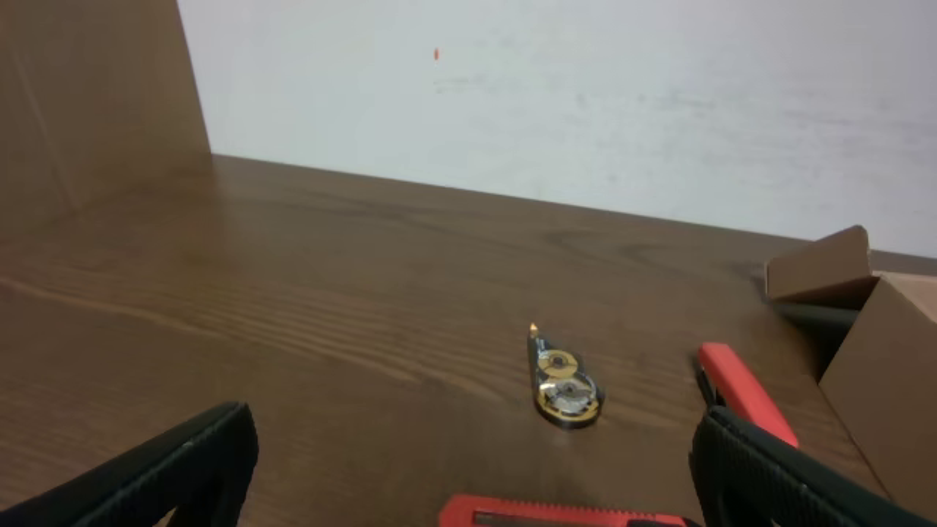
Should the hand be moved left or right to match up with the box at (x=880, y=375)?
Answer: right
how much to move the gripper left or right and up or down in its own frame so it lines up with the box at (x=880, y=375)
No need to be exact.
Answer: right: 0.26 m, down: 0.12 m
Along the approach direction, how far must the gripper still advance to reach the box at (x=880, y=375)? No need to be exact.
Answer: 0.16 m
